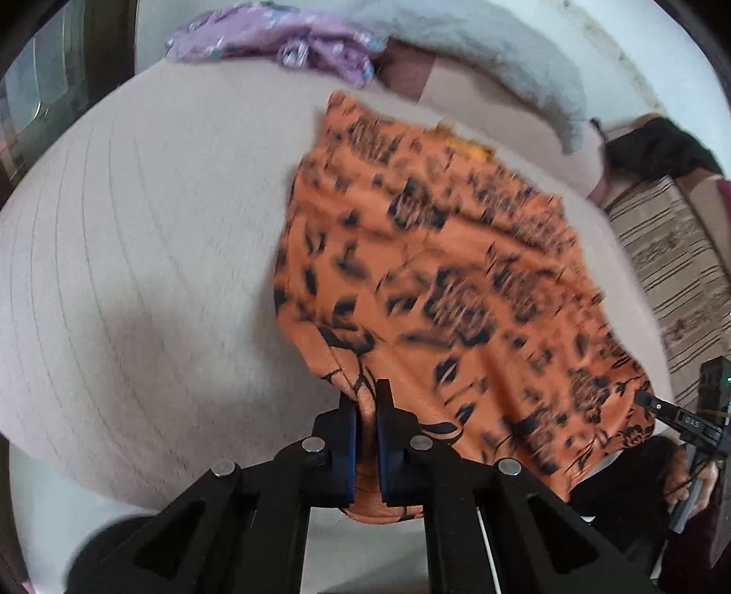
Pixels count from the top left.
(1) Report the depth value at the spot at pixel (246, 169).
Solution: 274 mm
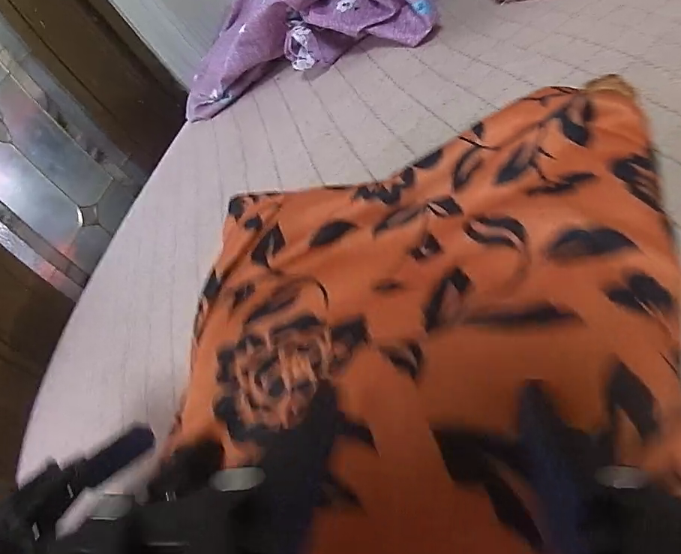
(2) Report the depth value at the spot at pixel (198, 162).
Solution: 568 mm
